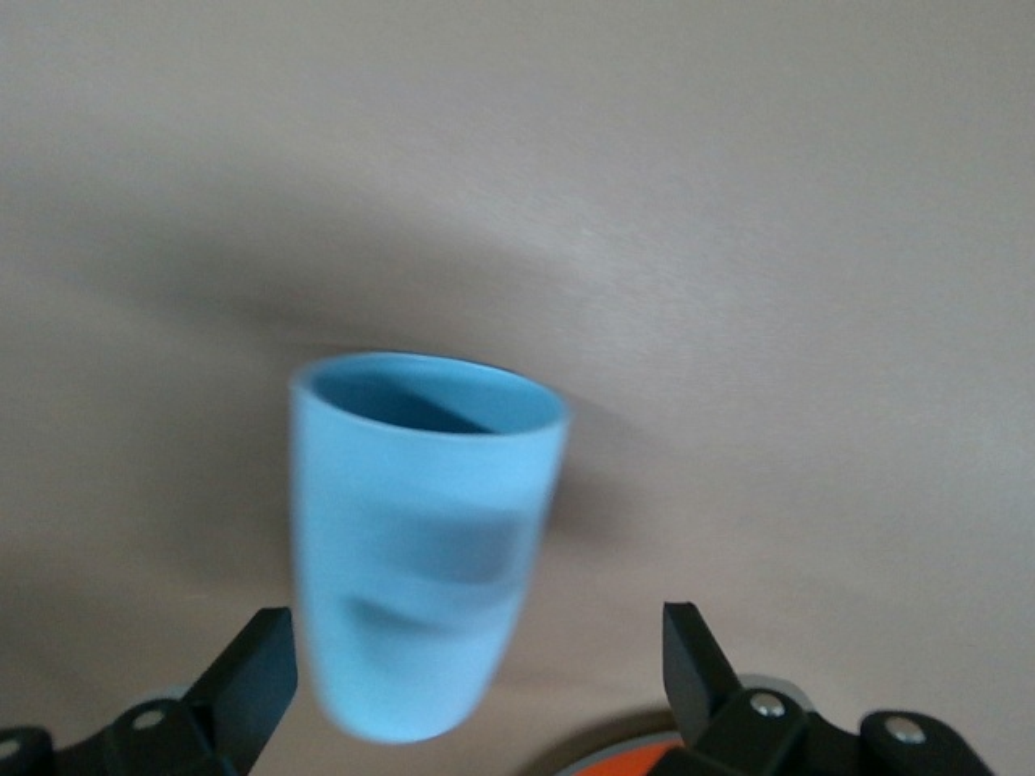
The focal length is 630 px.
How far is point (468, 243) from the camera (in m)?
0.203
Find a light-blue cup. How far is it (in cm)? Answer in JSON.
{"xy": [426, 456], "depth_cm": 14.8}
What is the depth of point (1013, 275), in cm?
21.7
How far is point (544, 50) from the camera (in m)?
0.193
